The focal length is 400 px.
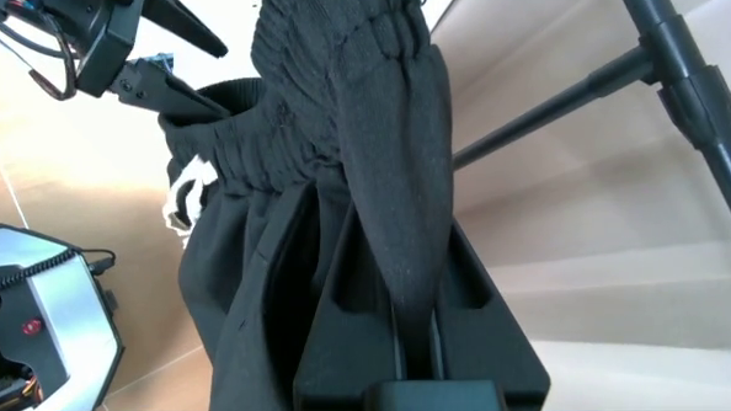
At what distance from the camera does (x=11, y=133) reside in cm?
107.4

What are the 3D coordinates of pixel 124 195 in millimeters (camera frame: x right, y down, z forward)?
(-714, -31, 1171)

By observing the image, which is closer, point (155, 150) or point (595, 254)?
point (595, 254)

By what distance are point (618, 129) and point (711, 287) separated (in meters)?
0.233

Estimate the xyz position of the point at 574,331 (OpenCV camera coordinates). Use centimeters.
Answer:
(38.5, 23.2, 73.2)

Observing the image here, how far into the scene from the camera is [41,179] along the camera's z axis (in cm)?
108.1

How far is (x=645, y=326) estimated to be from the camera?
1.992 feet

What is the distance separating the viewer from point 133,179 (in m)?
1.192

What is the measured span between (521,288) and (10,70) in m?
1.458

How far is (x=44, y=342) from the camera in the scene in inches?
32.06

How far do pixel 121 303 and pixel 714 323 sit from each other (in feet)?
4.207

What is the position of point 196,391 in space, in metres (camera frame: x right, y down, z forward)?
(-0.483, 0.532, 1.130)

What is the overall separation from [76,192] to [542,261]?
3.979ft

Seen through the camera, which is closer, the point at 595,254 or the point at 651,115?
the point at 651,115

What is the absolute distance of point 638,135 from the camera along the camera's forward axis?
51.2 centimetres

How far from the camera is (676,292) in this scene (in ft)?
1.787

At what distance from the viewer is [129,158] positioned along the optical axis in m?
1.201

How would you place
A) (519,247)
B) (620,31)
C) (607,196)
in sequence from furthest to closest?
(519,247) → (607,196) → (620,31)

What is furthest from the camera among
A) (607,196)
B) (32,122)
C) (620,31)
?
(32,122)

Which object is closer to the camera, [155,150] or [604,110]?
[604,110]

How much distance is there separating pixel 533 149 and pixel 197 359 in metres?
1.059

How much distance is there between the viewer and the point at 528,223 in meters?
0.724

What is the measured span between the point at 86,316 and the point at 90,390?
0.153 meters
